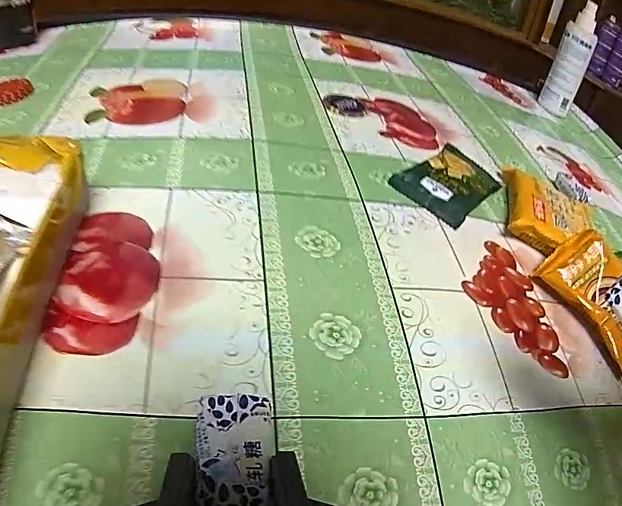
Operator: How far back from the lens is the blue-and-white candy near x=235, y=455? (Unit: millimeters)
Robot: Approx. 112mm
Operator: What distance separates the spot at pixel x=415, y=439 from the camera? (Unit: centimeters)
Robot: Approx. 16.4cm
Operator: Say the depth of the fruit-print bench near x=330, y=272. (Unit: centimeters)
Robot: Approx. 21.9cm
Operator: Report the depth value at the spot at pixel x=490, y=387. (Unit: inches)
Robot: Approx. 7.5in
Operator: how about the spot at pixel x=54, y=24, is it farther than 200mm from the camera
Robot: Yes
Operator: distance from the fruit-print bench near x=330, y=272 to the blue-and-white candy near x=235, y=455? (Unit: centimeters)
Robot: Approx. 11.9cm
